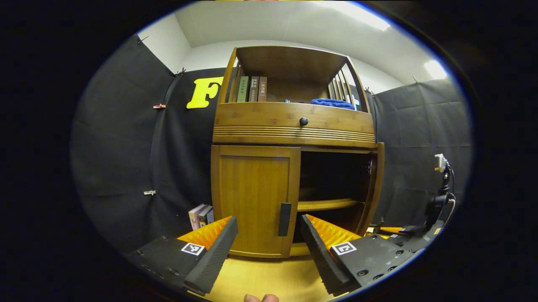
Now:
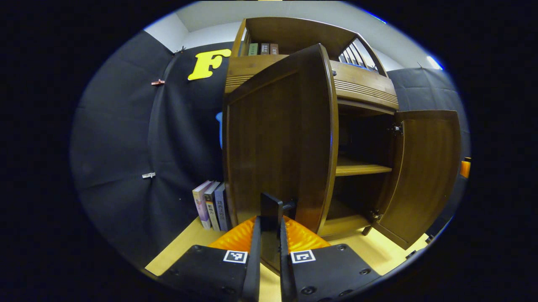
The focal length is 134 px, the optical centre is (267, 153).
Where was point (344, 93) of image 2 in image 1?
[314, 141]
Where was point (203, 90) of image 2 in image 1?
[200, 120]
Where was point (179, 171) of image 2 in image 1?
[177, 192]
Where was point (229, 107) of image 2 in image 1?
[216, 155]
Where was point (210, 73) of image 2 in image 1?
[206, 103]
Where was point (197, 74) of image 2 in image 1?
[195, 102]
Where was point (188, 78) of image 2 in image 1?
[187, 106]
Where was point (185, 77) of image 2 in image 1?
[184, 105]
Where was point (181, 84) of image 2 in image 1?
[181, 112]
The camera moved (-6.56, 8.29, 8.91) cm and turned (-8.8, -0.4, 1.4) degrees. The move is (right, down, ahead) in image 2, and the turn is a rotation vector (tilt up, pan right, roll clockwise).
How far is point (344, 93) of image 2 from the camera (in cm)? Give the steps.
Match in image 1: (314, 141)
Lens distortion: too large to triangulate
Estimated depth ≈ 29.3 cm
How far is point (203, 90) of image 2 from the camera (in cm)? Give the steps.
Match in image 1: (200, 120)
Lens distortion: too large to triangulate
Estimated depth ≈ 70.5 cm
